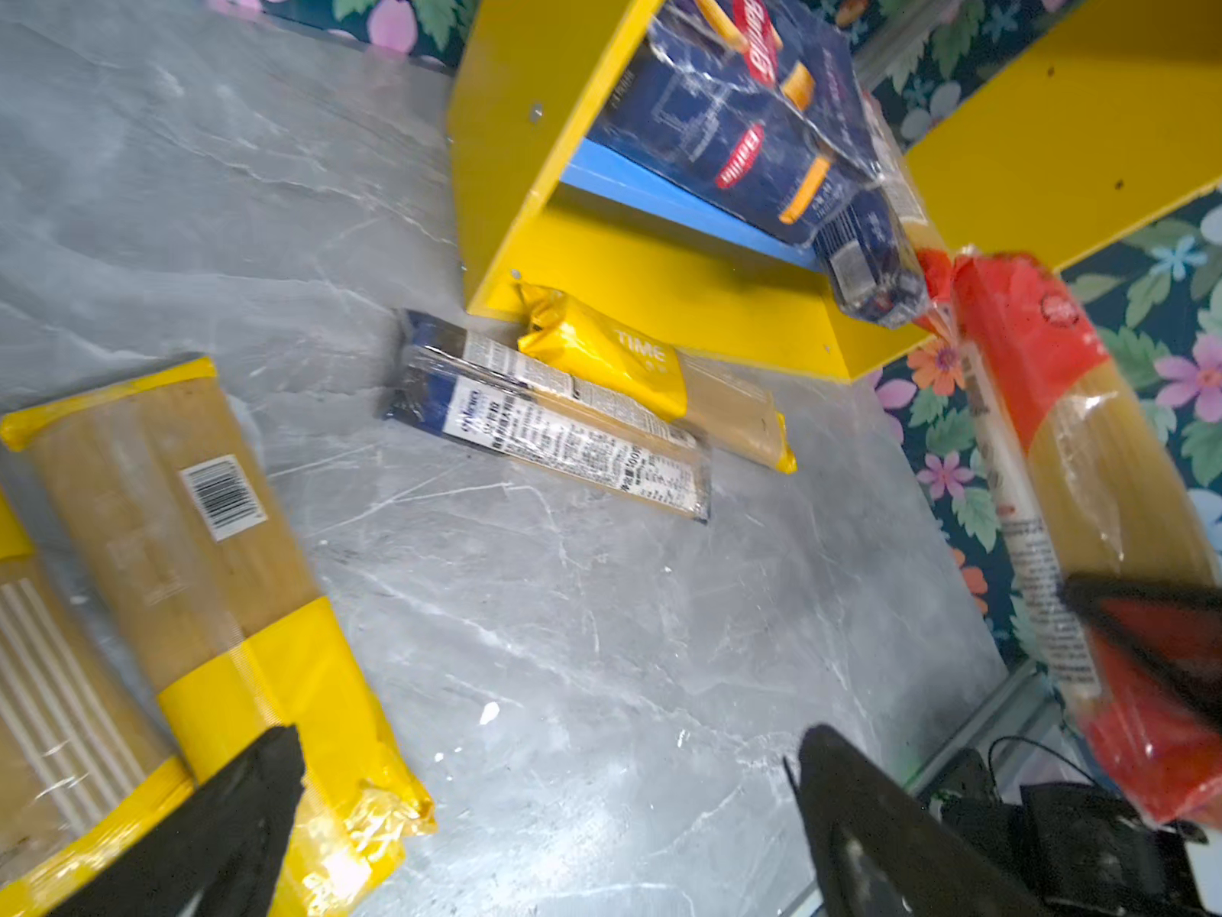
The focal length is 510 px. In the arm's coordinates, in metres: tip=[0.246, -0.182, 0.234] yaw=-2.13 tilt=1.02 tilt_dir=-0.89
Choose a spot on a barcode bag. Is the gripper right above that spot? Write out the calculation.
Barcode bag: pixel (137, 450)
Where the gripper would land: (364, 753)
Gap right in the picture ≈ -0.125 m
Gap up in the picture ≈ 0.125 m
Picture right, in the arm's axes = (cos(yaw), sin(yaw)) = (cos(-2.13), sin(-2.13)) = (-0.531, -0.848)
Picture up, in the arm's axes = (-sin(yaw), cos(yaw)) = (0.848, -0.531)
Move = gap right × picture right + gap up × picture up = -0.125 × (-0.531, -0.848) + 0.125 × (0.848, -0.531) = (0.172, 0.040) m
Goal = tip + move = (0.246, -0.182) + (0.172, 0.040) = (0.418, -0.142) m
Length of the move = √(0.172² + 0.040²) = 0.177 m
Lined up (within 0.02 m)? 0.177 ≥ 0.02, so no
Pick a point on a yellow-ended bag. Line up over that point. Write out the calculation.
Yellow-ended bag: pixel (576, 338)
Where the gripper would land: (364, 753)
Gap right in the picture ≈ 0.108 m
Gap up in the picture ≈ 0.254 m
Picture right, in the arm's axes = (cos(yaw), sin(yaw)) = (cos(-2.13), sin(-2.13)) = (-0.531, -0.848)
Picture up, in the arm's axes = (-sin(yaw), cos(yaw)) = (0.848, -0.531)
Move = gap right × picture right + gap up × picture up = 0.108 × (-0.531, -0.848) + 0.254 × (0.848, -0.531) = (0.158, -0.226) m
Goal = tip + move = (0.246, -0.182) + (0.158, -0.226) = (0.404, -0.408) m
Length of the move = √(0.158² + (-0.226)²) = 0.276 m
Lined up already (within 0.02 m)? 0.276 ≥ 0.02, so no
